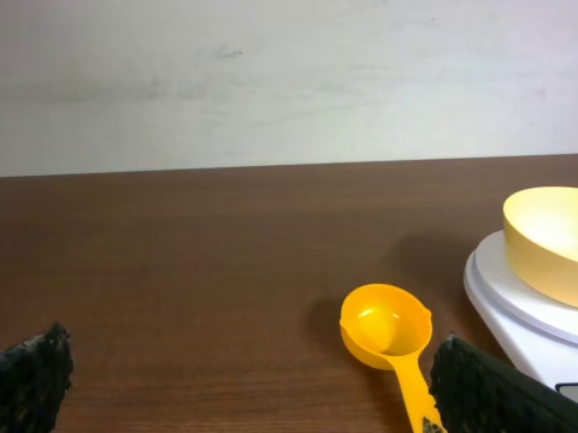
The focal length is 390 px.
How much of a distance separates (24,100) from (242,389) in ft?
1.753

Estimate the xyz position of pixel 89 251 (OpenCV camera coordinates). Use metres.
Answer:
(-0.224, 0.040, 0.421)

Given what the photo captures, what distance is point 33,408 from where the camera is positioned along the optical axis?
0.077 m

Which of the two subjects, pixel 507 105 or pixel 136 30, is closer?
pixel 136 30

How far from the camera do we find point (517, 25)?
544 millimetres

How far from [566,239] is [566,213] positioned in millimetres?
23

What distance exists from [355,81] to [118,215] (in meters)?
0.378

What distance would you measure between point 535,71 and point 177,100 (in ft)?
1.681

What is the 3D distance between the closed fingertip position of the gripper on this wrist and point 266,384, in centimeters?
20.6

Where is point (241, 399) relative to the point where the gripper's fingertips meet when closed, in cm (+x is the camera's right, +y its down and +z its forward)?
(-2.5, 9.4, 17.5)

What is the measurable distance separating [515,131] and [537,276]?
40.6cm

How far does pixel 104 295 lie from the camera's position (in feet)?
1.182

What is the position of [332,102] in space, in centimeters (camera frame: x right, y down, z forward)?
(6.3, -16.7, 58.1)

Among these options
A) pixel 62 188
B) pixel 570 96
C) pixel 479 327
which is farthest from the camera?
pixel 570 96

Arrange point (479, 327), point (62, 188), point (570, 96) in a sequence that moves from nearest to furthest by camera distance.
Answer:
point (479, 327), point (62, 188), point (570, 96)

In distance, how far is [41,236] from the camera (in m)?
0.451

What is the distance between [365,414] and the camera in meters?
0.263

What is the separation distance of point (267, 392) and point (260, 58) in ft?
1.432

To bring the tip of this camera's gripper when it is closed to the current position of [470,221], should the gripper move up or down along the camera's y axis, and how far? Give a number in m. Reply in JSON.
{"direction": "up", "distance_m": 0.028}

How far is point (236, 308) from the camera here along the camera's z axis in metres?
0.347

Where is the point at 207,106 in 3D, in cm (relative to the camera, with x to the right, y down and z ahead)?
(-12.1, -16.3, 57.0)

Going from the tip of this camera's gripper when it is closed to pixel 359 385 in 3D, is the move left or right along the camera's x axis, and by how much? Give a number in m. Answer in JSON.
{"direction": "right", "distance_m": 0.058}

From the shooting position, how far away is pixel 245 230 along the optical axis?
0.459m

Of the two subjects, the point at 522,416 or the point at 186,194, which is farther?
the point at 186,194

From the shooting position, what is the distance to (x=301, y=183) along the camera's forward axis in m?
0.568

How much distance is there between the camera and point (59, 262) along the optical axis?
406 mm

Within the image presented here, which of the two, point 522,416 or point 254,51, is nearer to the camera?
point 522,416
